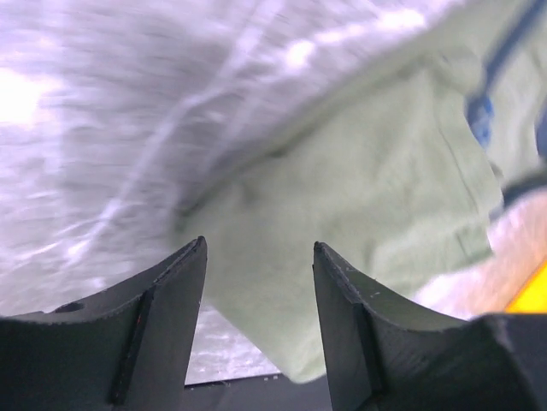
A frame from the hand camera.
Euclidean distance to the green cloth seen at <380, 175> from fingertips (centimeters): 13.2
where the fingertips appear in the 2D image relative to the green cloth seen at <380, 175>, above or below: below
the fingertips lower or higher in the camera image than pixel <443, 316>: higher
